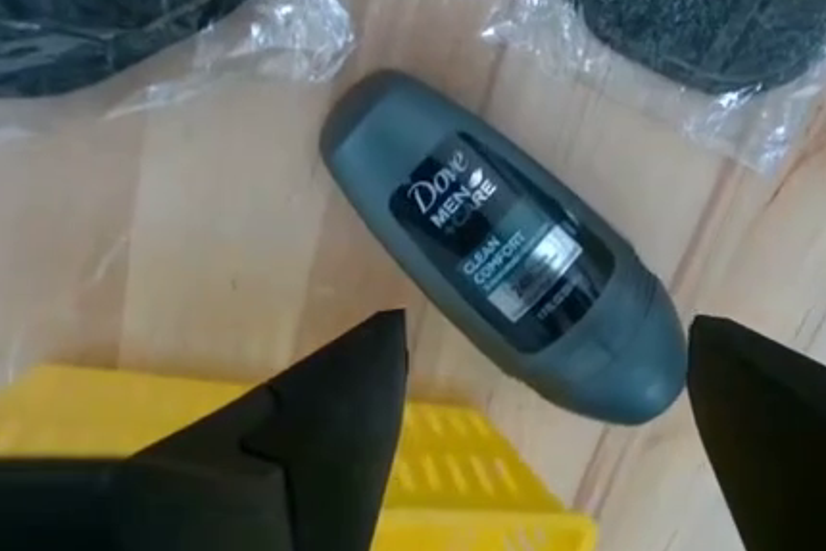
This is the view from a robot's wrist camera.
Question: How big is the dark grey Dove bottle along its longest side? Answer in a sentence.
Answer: My estimate is 113 millimetres.

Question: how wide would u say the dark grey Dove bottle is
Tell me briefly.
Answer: About 42 millimetres.

